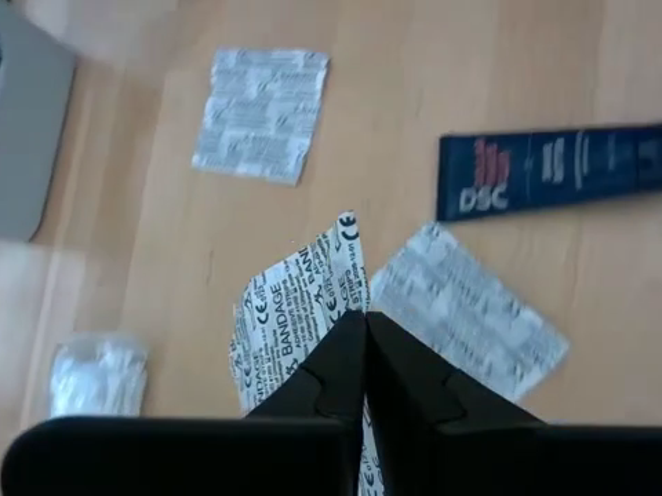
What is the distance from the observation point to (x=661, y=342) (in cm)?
18.6

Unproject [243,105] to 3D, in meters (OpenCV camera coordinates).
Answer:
(-0.058, -0.095, 0.297)

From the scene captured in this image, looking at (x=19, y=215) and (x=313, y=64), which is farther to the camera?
(x=19, y=215)

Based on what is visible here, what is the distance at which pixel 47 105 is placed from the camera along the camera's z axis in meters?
0.361

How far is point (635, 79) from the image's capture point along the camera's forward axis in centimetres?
20.5

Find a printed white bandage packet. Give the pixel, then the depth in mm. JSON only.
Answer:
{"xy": [290, 324], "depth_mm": 131}

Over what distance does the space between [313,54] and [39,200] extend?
263mm

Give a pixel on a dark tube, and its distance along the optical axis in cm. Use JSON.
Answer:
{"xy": [564, 164], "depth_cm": 19.2}

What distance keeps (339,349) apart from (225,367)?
20.9cm

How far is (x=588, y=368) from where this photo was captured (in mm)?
195

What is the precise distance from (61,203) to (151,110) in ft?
0.375

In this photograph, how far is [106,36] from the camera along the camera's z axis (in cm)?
37.2

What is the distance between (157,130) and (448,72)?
211 millimetres

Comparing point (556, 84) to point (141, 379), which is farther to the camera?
point (141, 379)

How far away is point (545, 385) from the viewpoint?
0.201m

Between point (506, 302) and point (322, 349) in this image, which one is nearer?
point (322, 349)

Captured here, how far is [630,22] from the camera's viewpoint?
0.209 metres

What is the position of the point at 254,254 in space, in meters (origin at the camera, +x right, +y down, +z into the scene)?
(-0.048, 0.004, 0.276)

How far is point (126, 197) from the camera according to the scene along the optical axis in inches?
13.08
